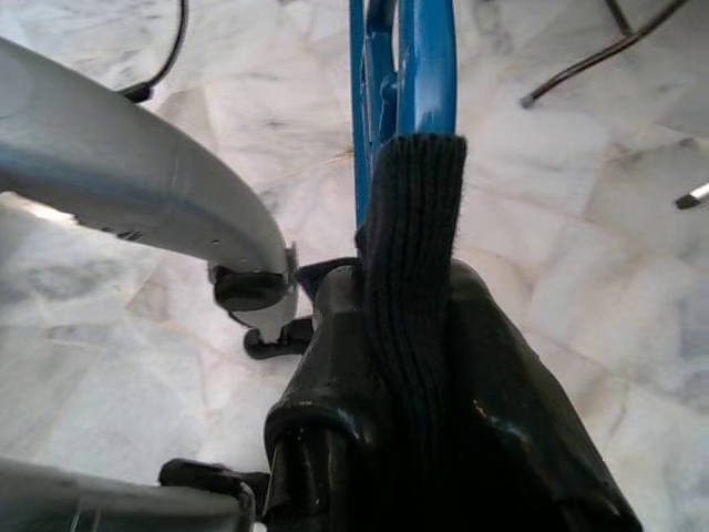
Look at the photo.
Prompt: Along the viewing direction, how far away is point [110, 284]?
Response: Roughly 36.7 inches from the viewpoint.

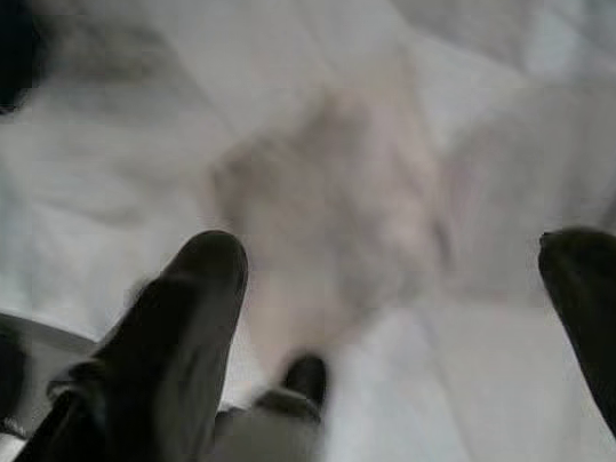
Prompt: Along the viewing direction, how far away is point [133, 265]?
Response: Roughly 27.4 inches from the viewpoint.

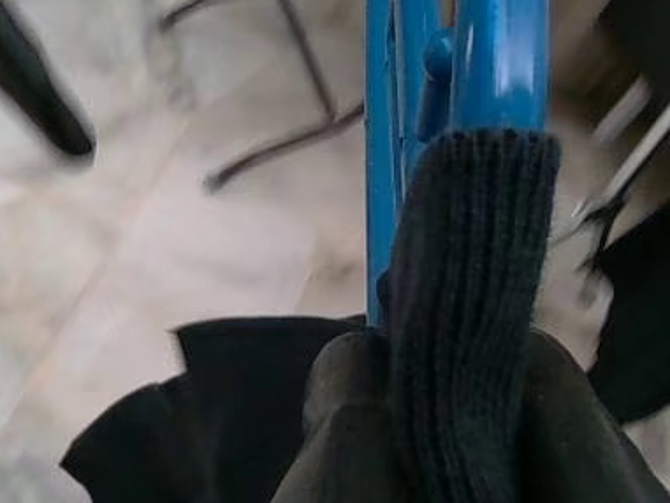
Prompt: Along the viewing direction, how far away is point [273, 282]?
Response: Roughly 44.2 inches from the viewpoint.

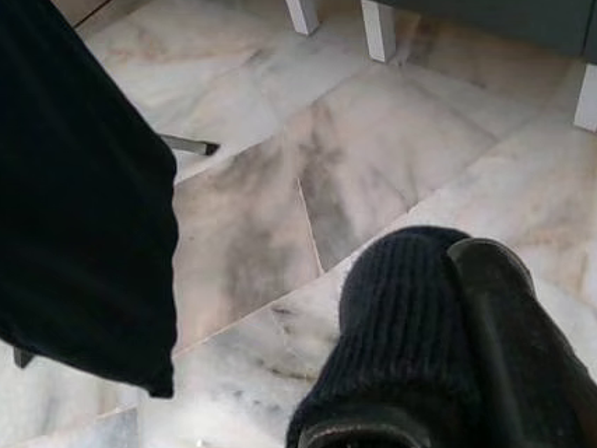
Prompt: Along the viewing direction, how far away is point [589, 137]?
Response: Roughly 34.6 inches from the viewpoint.

